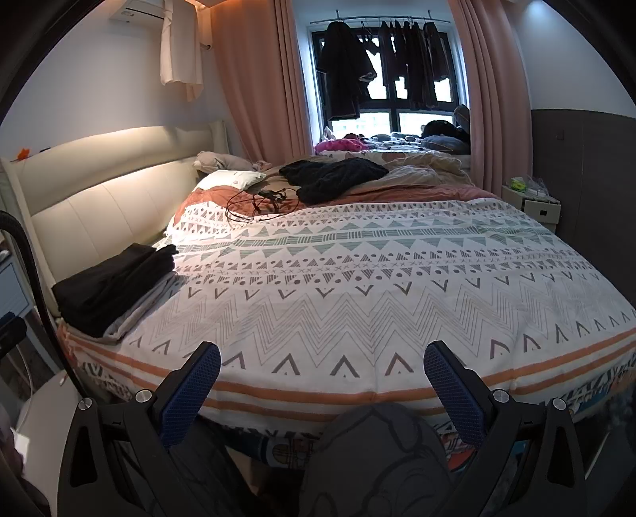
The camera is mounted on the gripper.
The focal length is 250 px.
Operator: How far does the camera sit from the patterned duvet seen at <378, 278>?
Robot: Around 505 mm.
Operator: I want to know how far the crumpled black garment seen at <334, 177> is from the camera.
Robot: Around 1095 mm.
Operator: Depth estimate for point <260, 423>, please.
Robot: Around 280 mm.
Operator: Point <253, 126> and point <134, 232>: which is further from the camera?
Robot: Point <253, 126>.
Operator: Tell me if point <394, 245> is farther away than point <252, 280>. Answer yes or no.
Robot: Yes.
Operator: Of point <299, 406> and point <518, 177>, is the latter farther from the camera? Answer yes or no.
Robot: Yes.
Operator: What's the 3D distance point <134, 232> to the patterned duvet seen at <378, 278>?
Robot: Around 1091 mm.
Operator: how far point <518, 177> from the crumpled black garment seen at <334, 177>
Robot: Around 1424 mm.
